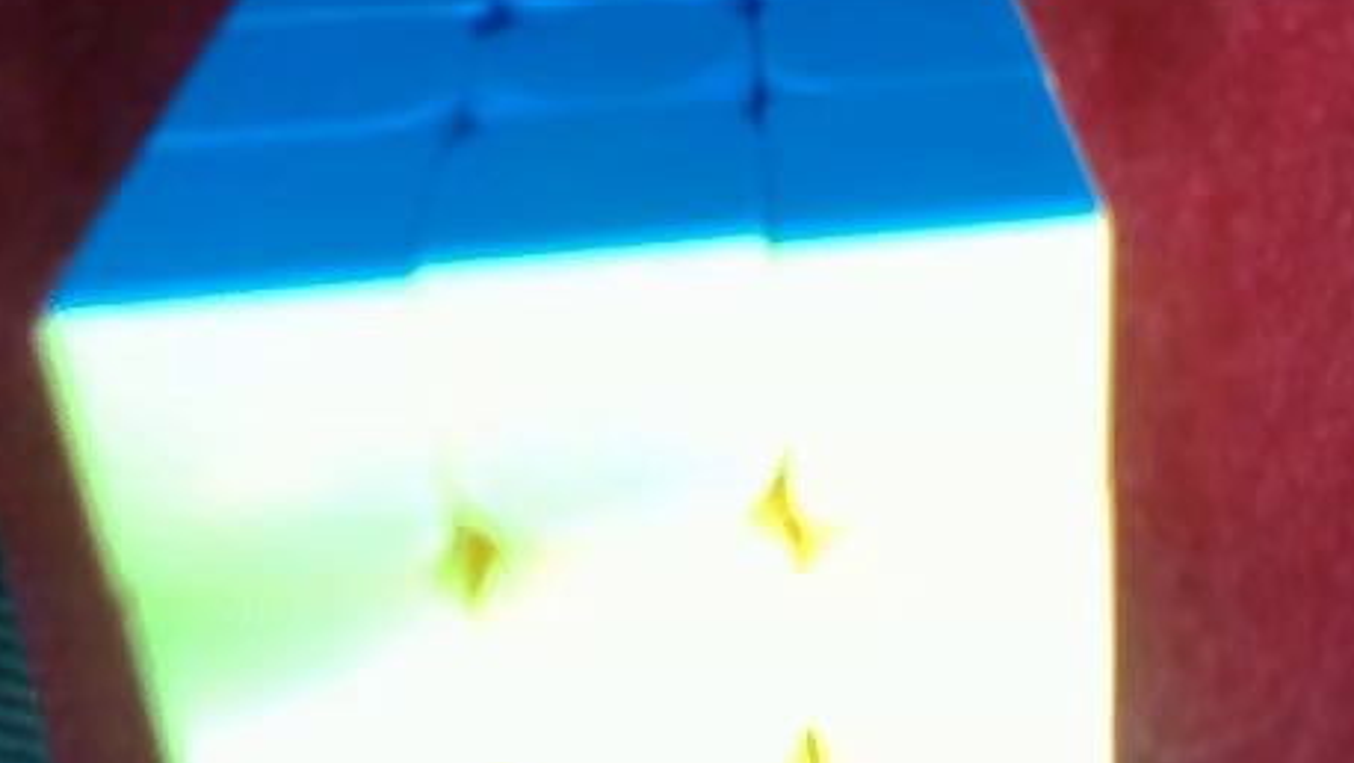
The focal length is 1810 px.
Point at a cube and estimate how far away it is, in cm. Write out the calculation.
Location: (613, 415)
Endpoints: (55, 386), (1107, 376)
Size in pixels = √((1107 − 55)² + (386 − 376)²) = 1052 px
True size ≈ 5.7 cm
Depth = focal length × true size ÷ size in pixels = 1810 × 5.7 ÷ 1052 = 9.8 cm
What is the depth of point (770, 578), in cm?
10.6
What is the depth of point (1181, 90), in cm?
15.9
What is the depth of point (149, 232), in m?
0.100
